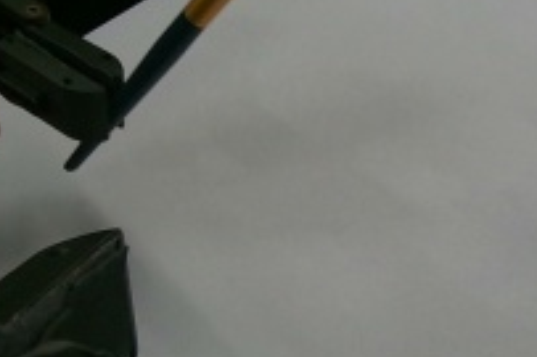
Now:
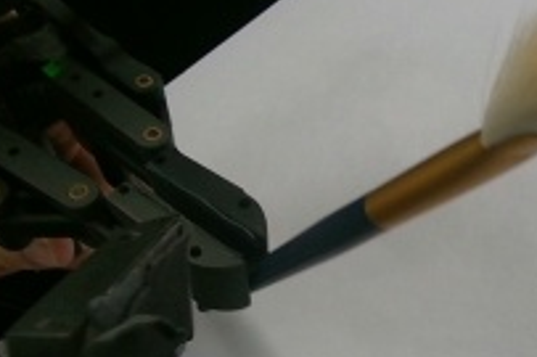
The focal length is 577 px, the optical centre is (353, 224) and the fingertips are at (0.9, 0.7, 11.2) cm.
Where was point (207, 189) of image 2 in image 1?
[76, 46]
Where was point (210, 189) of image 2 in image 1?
[78, 46]
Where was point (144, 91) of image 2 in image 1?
out of view
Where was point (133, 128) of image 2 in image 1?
[16, 4]
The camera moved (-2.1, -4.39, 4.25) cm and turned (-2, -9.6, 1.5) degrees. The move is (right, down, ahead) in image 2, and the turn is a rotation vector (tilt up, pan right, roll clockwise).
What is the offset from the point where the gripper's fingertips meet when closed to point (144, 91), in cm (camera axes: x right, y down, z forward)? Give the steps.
In image 1: out of view, so can't triangulate
Depth by eye ≈ 17.3 cm
Right of the camera = (x - centre x) · depth / focal length = (144 - 353) · 17.3 / 577 = -6.3 cm
Down from the camera = (y - centre y) · depth / focal length = (91 - 224) · 17.3 / 577 = -4.0 cm
Offset = (right, down, depth) - fingertips = (-6.3, -4.0, 17.3) - (0.9, 0.7, 11.2) = (-7.2, -4.7, 6.1) cm
Between the fingers? no
